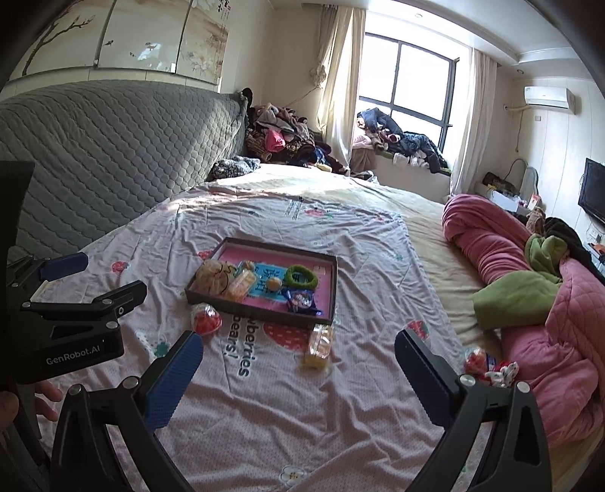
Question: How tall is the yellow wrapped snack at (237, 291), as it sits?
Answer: 2.1 centimetres.

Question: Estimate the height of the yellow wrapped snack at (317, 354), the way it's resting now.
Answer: 1.8 centimetres.

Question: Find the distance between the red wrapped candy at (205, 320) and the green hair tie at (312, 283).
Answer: 24.6 centimetres.

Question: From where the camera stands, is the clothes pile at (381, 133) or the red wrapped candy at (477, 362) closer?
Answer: The red wrapped candy.

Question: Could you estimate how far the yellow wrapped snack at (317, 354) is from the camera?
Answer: 35.8 centimetres.

